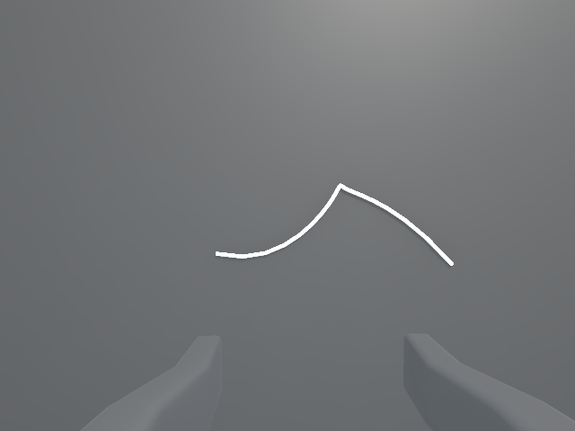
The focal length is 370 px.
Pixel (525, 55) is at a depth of 0.405 m.
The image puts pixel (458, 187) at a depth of 0.419 m.
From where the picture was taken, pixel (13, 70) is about 0.421 m away.
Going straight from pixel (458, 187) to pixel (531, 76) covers 0.142 m.
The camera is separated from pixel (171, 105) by 0.419 m.
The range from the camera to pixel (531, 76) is 0.407 m.
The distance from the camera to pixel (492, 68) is 0.407 m.
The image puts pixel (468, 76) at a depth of 0.408 m.
